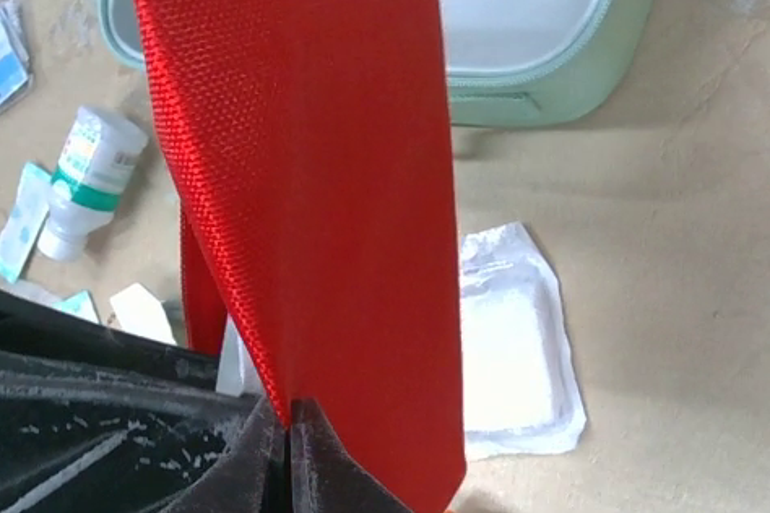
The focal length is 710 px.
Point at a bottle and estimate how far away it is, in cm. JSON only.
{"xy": [103, 148], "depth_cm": 42.9}
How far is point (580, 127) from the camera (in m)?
0.324
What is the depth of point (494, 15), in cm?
33.6
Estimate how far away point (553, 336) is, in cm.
32.9
